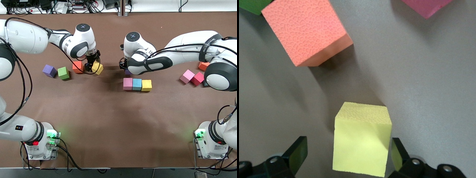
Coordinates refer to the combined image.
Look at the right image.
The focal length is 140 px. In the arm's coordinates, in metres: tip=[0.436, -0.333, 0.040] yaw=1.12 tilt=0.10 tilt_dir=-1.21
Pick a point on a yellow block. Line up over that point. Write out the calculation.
Yellow block: pixel (363, 141)
Where the gripper would land: (349, 144)
Offset right in the picture ≈ 0.016 m
Offset up in the picture ≈ 0.012 m
Picture right, in the arm's axes = (cos(yaw), sin(yaw)) = (cos(1.12), sin(1.12)) = (0.436, 0.900)
Picture up, in the arm's axes = (-sin(yaw), cos(yaw)) = (-0.900, 0.436)
Move = offset right · picture right + offset up · picture up = 0.016 · (0.436, 0.900) + 0.012 · (-0.900, 0.436) = (-0.004, 0.020) m
Goal = tip + move = (0.436, -0.333) + (-0.004, 0.020) = (0.432, -0.313) m
Length of the move = √((-0.004)² + 0.020²) = 0.02040 m
Lined up before the move (within 0.02 m)? 0.02040 ≥ 0.02, so no
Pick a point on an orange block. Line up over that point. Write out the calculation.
Orange block: pixel (307, 29)
Where the gripper would land: (349, 144)
Offset right in the picture ≈ -0.032 m
Offset up in the picture ≈ 0.122 m
Picture right, in the arm's axes = (cos(yaw), sin(yaw)) = (cos(1.12), sin(1.12)) = (0.436, 0.900)
Picture up, in the arm's axes = (-sin(yaw), cos(yaw)) = (-0.900, 0.436)
Move = offset right · picture right + offset up · picture up = -0.032 · (0.436, 0.900) + 0.122 · (-0.900, 0.436) = (-0.124, 0.024) m
Goal = tip + move = (0.436, -0.333) + (-0.124, 0.024) = (0.312, -0.309) m
Length of the move = √((-0.124)² + 0.024²) = 0.126 m
Lined up before the move (within 0.02 m)? 0.126 ≥ 0.02, so no
